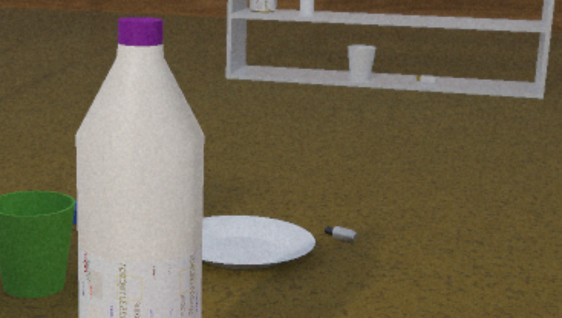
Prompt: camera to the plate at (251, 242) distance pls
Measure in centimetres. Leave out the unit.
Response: 111.0

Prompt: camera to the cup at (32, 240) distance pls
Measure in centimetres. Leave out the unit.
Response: 90.3

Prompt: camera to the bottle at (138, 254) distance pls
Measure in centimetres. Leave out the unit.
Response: 60.9

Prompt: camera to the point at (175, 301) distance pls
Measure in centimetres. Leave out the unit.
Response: 62.9

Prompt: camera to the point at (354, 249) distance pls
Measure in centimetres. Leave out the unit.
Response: 111.2

